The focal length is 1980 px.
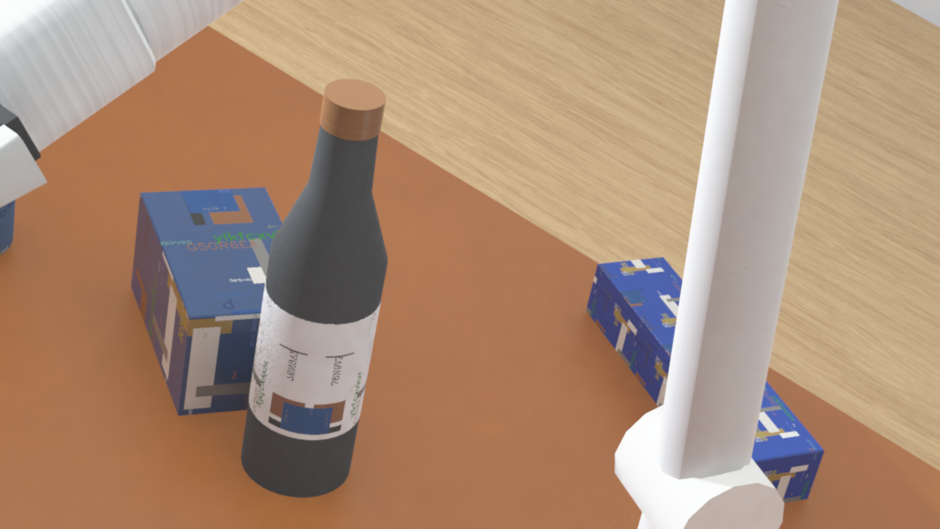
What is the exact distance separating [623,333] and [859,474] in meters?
0.16

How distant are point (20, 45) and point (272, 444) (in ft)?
1.40

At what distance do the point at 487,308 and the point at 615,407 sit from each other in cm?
11.3

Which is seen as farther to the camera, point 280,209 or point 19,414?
point 280,209

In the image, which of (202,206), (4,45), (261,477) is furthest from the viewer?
(202,206)

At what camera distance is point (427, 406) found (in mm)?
1141

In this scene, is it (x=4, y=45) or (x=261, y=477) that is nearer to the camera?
(x=4, y=45)

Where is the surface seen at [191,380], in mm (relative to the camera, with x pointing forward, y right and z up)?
(1082, -153, -64)

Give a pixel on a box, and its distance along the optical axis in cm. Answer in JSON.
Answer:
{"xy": [204, 289], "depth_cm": 108.0}

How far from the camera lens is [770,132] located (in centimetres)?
79.8

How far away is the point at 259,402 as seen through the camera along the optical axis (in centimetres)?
103.5

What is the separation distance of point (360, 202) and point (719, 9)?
2.64 m

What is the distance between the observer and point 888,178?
10.232 ft

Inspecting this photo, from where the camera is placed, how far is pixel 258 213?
1152mm

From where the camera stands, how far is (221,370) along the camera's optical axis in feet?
3.56

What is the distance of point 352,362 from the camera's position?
3.332 ft

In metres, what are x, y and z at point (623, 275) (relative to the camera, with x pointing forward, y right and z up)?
(1.224, 0.095, -0.007)

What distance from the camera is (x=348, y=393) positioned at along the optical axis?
1027 mm
